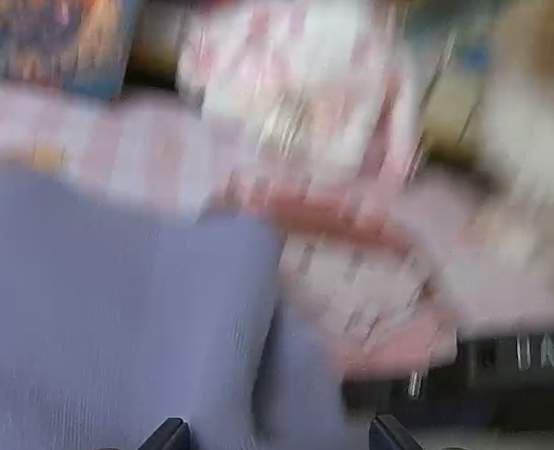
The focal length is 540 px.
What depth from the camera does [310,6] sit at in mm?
445

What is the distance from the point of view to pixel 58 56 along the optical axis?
443 mm

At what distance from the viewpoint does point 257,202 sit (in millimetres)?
409

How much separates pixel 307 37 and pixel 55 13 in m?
0.224

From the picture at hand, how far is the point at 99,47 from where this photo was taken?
441mm

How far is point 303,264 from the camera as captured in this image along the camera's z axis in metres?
0.365

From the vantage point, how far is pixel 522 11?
1.236 feet

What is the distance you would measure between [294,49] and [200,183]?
149 mm

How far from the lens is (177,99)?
518 millimetres

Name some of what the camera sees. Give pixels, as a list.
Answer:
- folded lavender garment [80,321]

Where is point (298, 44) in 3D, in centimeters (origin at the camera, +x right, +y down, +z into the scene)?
(1.8, -15.8, 45.1)

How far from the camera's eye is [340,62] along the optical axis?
0.448 meters

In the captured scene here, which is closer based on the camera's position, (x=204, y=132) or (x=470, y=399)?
(x=470, y=399)

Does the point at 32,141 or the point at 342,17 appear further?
the point at 342,17

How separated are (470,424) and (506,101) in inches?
13.28

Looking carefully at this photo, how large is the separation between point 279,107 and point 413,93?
123 millimetres

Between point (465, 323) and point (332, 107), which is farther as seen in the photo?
point (332, 107)

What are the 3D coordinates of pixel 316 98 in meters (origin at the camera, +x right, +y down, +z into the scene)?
(0.034, -0.111, 0.461)
